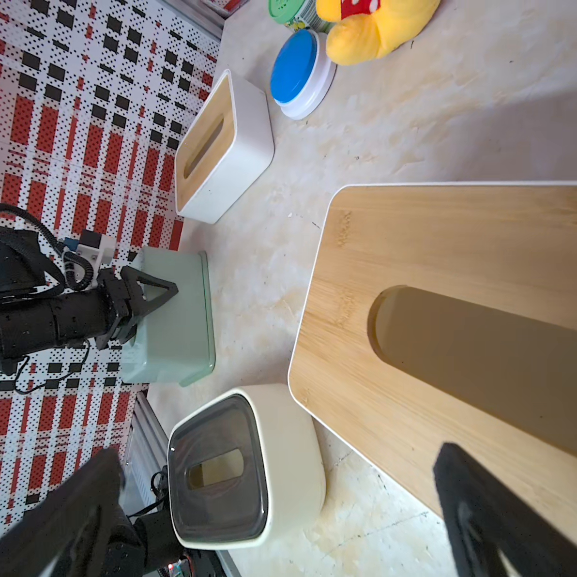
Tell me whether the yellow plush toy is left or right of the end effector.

right

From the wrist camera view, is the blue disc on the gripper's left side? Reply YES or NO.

NO.

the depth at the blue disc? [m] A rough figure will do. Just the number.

0.36

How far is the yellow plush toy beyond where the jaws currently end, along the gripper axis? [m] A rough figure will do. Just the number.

0.26

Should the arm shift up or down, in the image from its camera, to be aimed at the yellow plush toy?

up

